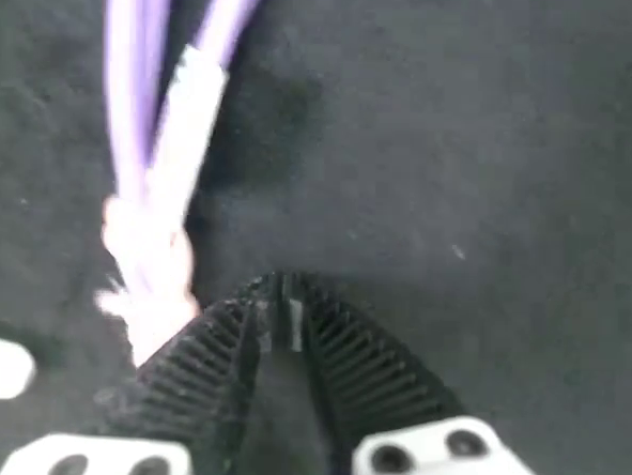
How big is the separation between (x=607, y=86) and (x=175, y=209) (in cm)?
11.1

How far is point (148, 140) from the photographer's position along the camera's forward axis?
0.386ft

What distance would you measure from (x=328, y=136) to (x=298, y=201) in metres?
0.019

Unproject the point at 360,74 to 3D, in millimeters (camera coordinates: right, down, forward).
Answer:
(11, -40, 118)

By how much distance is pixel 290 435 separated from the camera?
15.0cm

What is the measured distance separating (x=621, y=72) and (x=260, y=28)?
0.293 feet

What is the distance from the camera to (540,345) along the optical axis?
14.4 centimetres

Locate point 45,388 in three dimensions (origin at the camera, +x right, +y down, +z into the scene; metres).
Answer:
(-0.079, 0.044, 0.143)

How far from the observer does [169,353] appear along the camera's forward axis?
10.0 centimetres

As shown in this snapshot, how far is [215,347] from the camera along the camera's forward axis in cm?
10.3

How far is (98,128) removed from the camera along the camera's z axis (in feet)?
0.398

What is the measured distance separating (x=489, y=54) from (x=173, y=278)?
0.319ft

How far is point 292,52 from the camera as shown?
4.54 inches

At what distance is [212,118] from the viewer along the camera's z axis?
12.0 cm

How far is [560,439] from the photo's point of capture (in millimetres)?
157

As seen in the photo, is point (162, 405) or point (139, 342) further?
point (139, 342)

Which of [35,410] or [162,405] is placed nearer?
[162,405]

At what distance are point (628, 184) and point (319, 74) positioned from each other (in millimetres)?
86

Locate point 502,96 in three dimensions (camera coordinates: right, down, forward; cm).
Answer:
(4.7, -3.5, 12.1)

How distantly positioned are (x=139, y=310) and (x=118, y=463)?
60 millimetres
